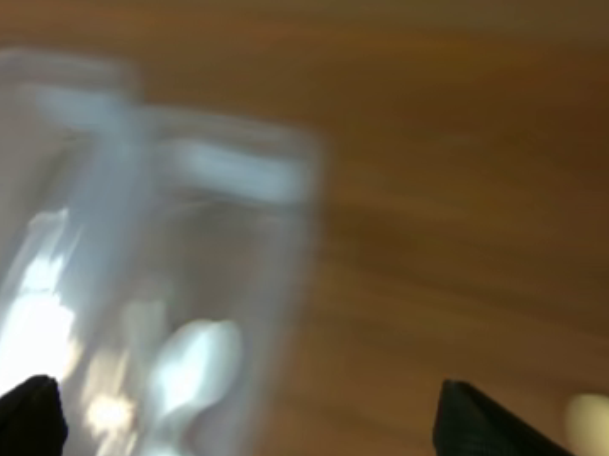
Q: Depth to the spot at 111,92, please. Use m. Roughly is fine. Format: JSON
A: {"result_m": 0.40}
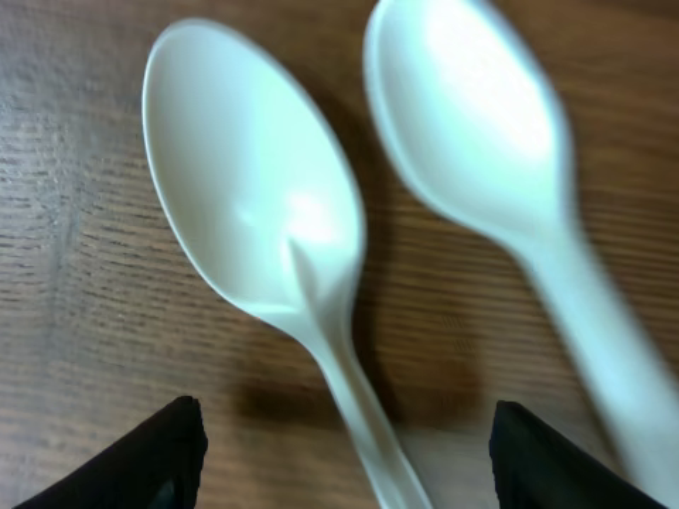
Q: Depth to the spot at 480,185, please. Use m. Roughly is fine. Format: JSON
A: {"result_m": 0.09}
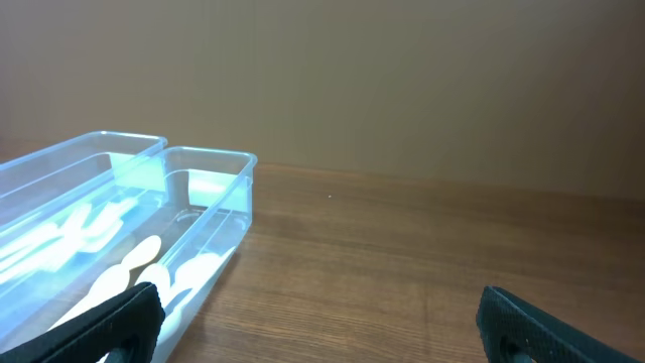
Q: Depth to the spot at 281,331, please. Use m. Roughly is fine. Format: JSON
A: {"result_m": 0.31}
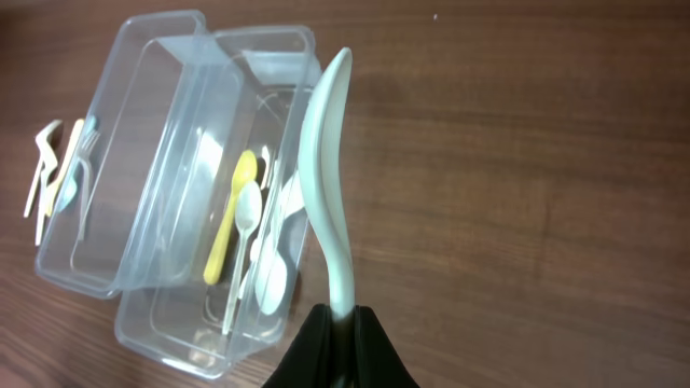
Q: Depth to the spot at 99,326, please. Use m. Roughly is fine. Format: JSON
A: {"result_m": 0.44}
